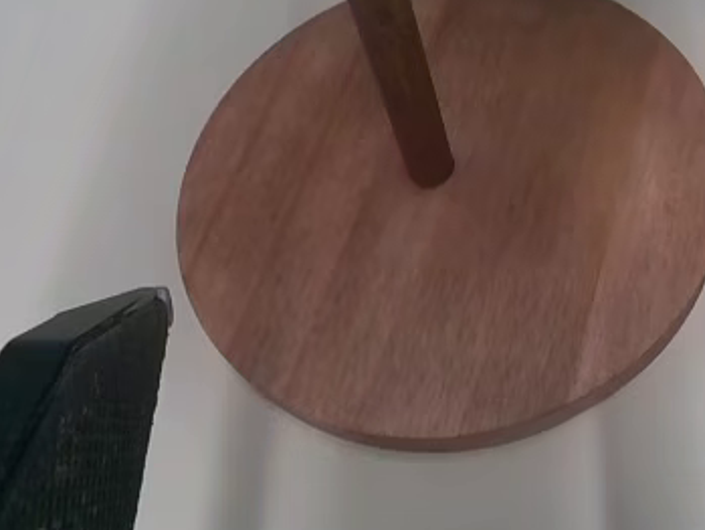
Okay, the point at (x=104, y=375) versus the point at (x=124, y=73): which one's closer to the camera? Answer: The point at (x=104, y=375).
What's nearer the camera in this picture, the point at (x=580, y=203) or the point at (x=231, y=25)? Answer: The point at (x=580, y=203).
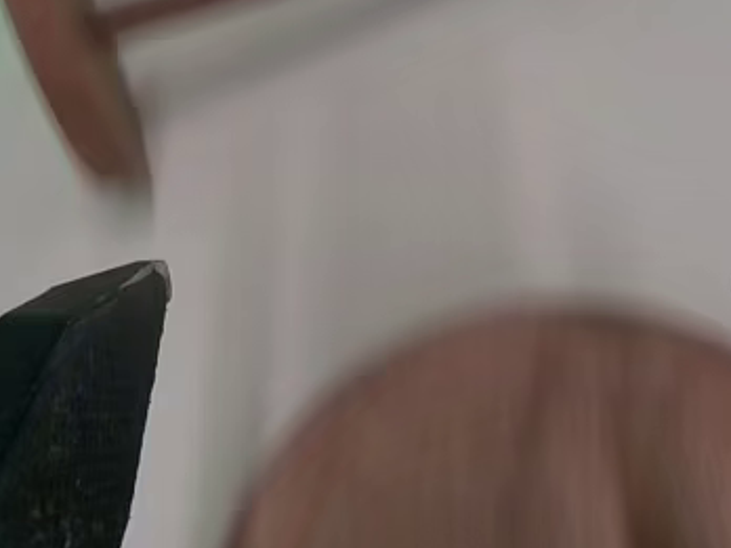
Okay, the point at (x=276, y=462) versus the point at (x=393, y=253): which one's closer to the camera? Answer: The point at (x=276, y=462).
What's nearer the camera in this picture, the point at (x=513, y=1) or the point at (x=387, y=444)? Answer: The point at (x=387, y=444).
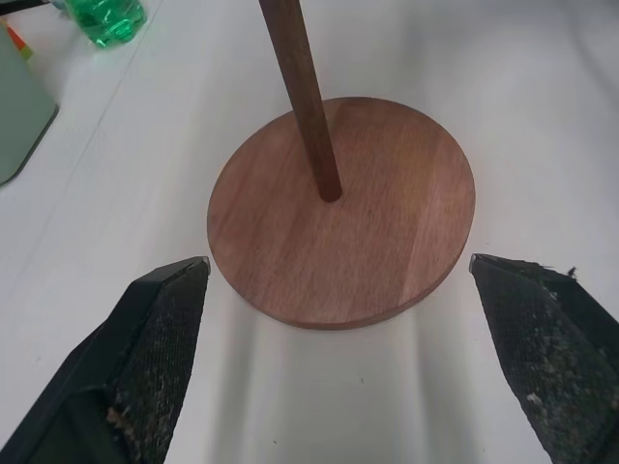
Okay, the point at (x=401, y=190) versus the point at (x=82, y=61): which one's closer to the camera? Answer: The point at (x=401, y=190).
What's nearer the camera in this picture, the point at (x=583, y=106) or the point at (x=395, y=27)? Answer: The point at (x=583, y=106).
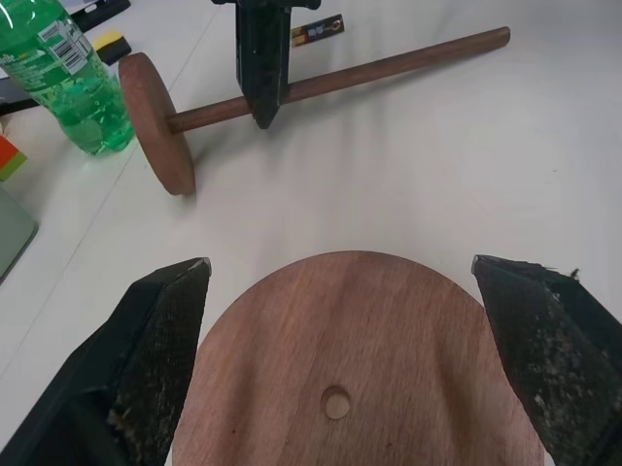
Okay, the point at (x=268, y=183) versus the point at (x=345, y=27): which one's closer to the camera? Answer: The point at (x=268, y=183).
What's nearer the camera in this picture, the point at (x=195, y=412) or the point at (x=82, y=355)? Answer: The point at (x=82, y=355).
